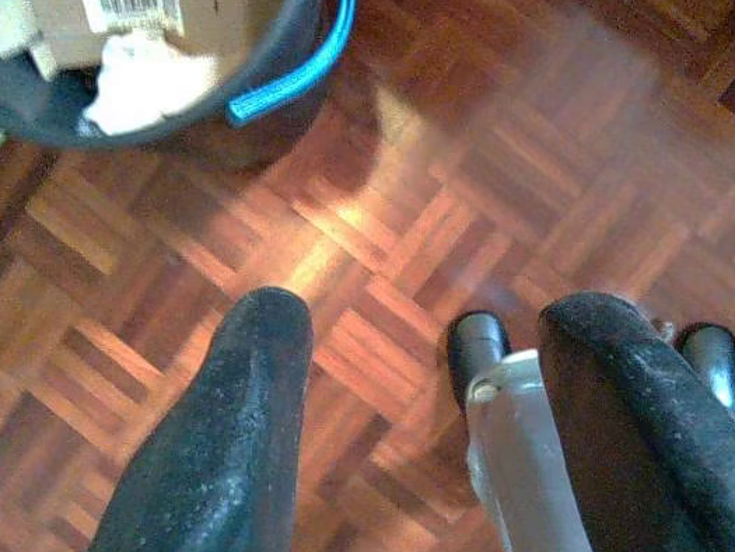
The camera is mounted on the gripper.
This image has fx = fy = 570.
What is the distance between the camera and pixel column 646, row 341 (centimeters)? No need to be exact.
8 centimeters
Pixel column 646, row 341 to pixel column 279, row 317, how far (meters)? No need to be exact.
0.05 meters
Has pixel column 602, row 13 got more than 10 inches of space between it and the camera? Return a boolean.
true
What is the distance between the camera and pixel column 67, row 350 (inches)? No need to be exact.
27 inches
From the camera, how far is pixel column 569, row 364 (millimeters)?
89 millimeters
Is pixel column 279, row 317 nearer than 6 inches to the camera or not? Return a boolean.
true
